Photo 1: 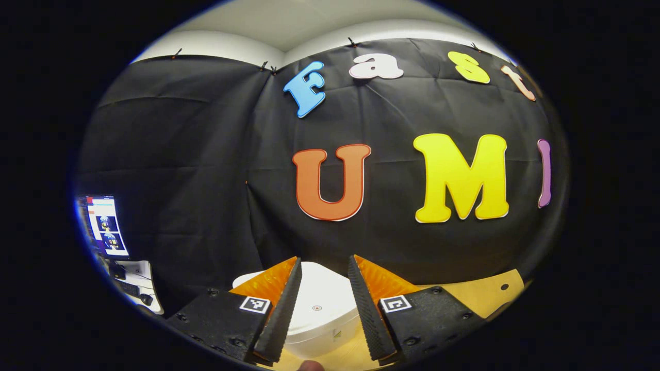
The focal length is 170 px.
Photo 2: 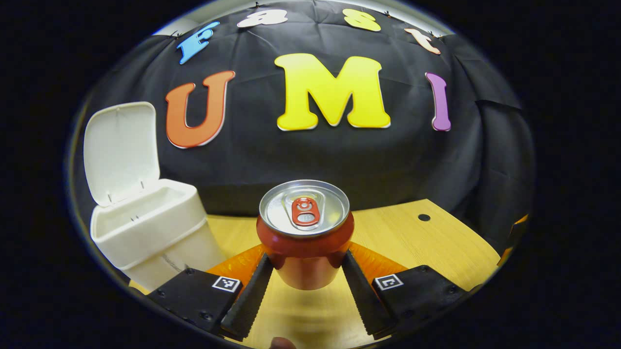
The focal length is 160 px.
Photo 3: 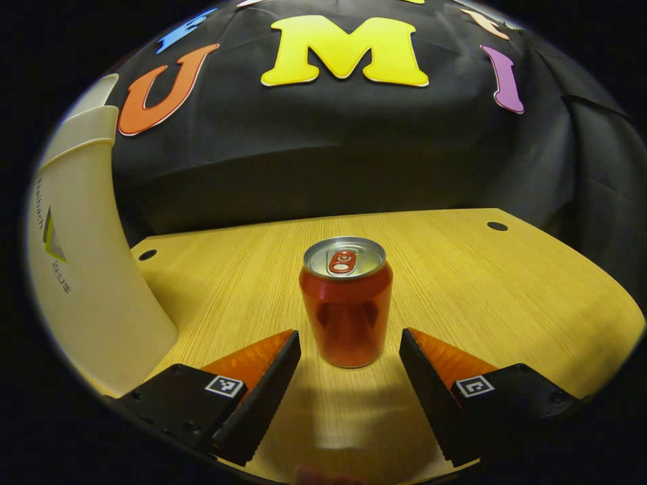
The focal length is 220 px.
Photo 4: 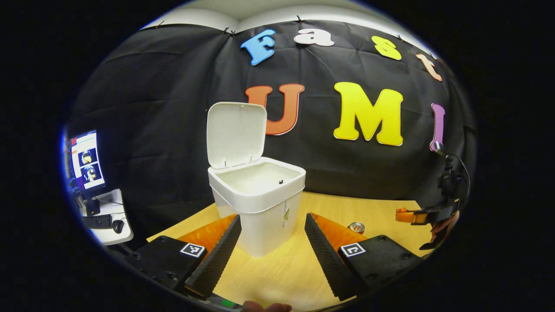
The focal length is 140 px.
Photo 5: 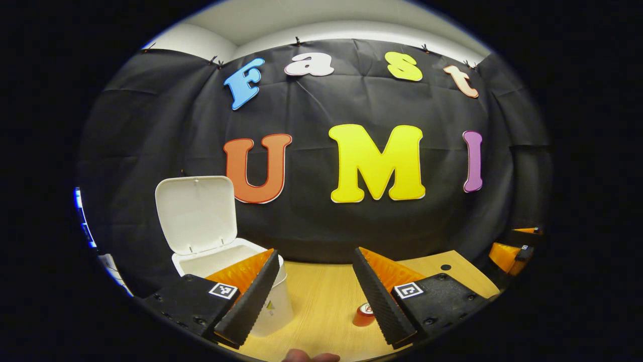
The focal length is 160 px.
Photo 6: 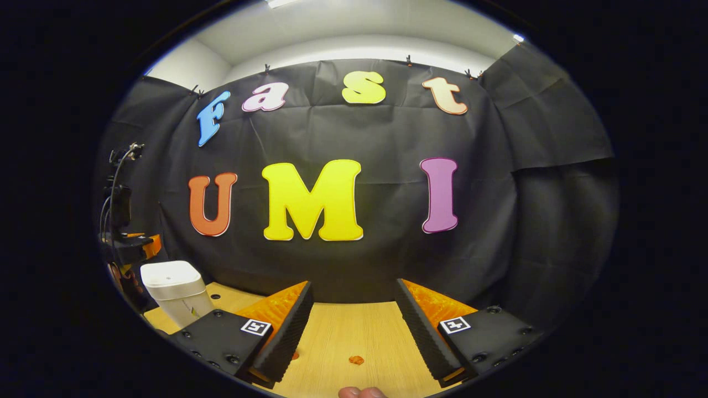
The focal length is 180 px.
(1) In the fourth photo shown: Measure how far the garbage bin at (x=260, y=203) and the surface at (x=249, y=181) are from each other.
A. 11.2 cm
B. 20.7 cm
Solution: B.
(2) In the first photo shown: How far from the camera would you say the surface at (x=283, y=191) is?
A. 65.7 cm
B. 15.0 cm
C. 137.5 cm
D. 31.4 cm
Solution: A.
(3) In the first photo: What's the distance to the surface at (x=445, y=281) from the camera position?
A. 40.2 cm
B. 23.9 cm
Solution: A.
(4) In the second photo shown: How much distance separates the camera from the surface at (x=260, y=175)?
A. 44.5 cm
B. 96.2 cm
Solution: A.
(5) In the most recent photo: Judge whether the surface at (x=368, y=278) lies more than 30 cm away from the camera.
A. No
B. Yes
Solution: B.
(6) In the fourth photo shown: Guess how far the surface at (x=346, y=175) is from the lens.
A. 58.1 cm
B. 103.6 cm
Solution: A.
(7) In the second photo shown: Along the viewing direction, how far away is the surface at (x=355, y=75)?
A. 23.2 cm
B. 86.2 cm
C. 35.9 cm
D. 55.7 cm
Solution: C.
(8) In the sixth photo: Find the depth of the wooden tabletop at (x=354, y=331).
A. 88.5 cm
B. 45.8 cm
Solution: B.
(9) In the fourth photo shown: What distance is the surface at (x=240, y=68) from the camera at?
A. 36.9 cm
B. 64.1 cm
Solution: B.
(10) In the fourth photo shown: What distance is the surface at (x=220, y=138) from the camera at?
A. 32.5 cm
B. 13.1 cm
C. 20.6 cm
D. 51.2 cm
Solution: A.
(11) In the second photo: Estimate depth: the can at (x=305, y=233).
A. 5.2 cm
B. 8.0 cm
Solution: B.
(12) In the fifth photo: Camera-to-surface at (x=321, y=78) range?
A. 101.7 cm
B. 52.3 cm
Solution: B.
